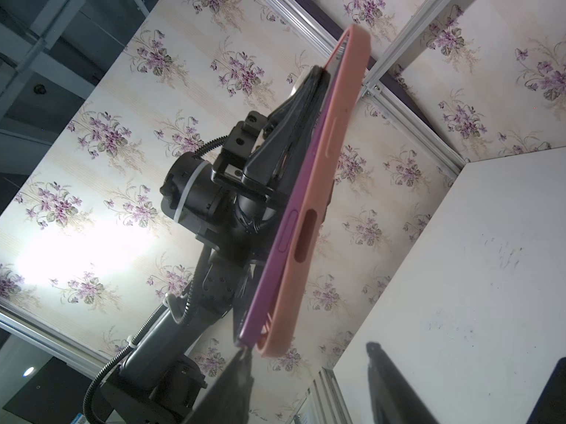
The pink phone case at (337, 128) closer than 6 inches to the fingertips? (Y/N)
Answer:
Y
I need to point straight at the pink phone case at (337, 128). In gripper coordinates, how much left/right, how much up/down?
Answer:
right by 0.5 inches and up by 2.9 inches
